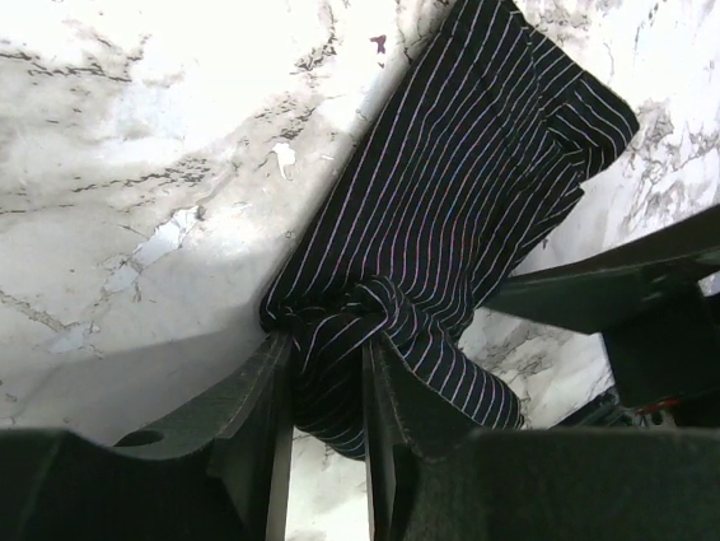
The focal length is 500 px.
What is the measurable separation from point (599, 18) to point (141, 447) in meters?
0.265

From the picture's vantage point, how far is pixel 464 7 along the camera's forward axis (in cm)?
16.1

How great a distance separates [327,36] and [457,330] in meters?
0.110

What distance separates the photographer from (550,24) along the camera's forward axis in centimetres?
21.0

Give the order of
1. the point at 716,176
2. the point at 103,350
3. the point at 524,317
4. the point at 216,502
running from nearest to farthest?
the point at 216,502 < the point at 103,350 < the point at 524,317 < the point at 716,176

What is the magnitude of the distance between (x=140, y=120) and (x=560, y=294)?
16.6cm

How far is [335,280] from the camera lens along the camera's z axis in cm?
15.3

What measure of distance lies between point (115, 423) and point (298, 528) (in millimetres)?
95

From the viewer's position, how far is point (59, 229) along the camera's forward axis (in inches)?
4.11

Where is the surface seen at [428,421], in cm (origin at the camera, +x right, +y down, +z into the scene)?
(1.1, 2.4, 8.0)

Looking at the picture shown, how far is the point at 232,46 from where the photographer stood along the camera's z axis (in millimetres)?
120

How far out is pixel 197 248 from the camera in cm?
12.8

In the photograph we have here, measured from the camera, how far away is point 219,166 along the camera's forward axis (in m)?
0.126

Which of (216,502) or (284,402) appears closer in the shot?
(216,502)

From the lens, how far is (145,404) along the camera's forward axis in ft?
0.424

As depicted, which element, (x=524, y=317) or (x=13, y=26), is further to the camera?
(x=524, y=317)

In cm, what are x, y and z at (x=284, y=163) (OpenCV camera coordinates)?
(-2.1, -3.0, 13.9)

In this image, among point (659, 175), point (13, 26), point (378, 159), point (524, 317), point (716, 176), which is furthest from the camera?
point (716, 176)

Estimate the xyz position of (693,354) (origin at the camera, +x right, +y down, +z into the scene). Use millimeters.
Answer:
(133, 34, 199)

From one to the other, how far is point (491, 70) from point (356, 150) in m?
0.058

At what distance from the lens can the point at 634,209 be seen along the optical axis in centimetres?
34.0

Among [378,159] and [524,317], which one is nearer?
[378,159]

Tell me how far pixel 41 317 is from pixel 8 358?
0.011 meters
